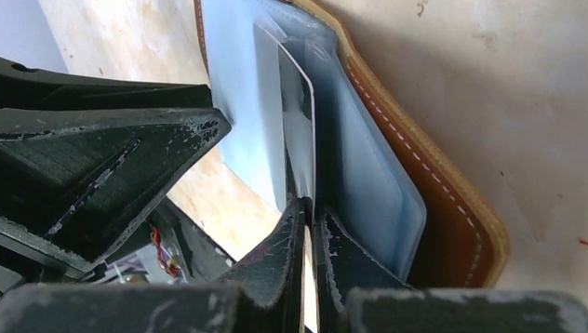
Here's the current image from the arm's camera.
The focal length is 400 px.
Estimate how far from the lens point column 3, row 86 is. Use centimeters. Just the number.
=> 16.6
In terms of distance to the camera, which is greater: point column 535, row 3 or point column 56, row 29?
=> point column 56, row 29
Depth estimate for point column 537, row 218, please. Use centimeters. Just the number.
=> 8.9
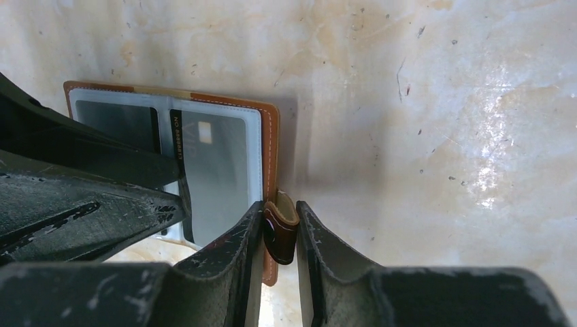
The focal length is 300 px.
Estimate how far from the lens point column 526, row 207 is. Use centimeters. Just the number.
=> 12.3
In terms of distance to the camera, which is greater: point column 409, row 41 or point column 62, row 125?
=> point column 62, row 125
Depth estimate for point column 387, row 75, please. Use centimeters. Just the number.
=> 12.7
